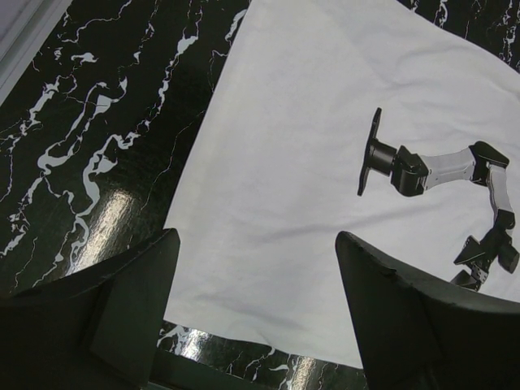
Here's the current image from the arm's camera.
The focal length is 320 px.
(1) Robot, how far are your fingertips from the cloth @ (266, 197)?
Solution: About 21.2 cm.
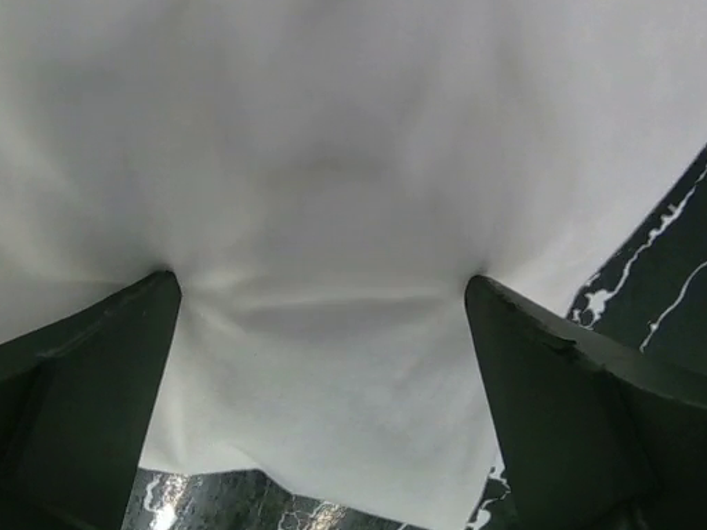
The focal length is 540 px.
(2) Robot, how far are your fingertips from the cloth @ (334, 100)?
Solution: About 5.1 cm.
